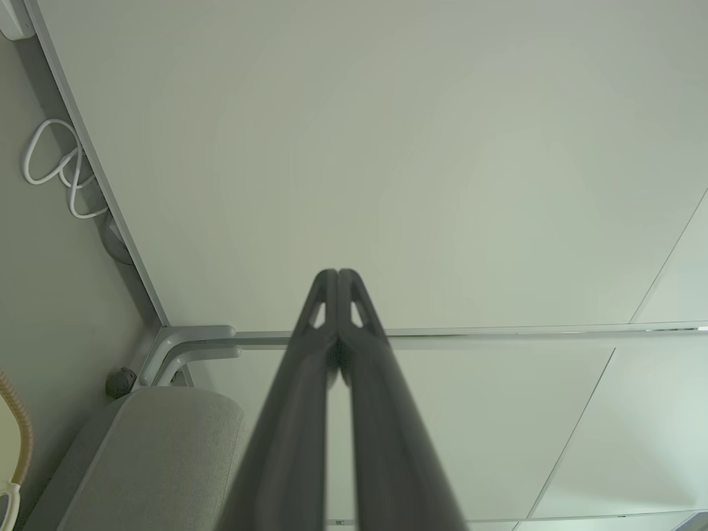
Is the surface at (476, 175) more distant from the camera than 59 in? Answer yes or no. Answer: no
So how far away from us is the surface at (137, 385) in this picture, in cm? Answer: 80.2
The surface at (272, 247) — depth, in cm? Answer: 76.7
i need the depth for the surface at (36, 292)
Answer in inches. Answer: 23.6
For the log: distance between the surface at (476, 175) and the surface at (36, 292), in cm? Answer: 81.3
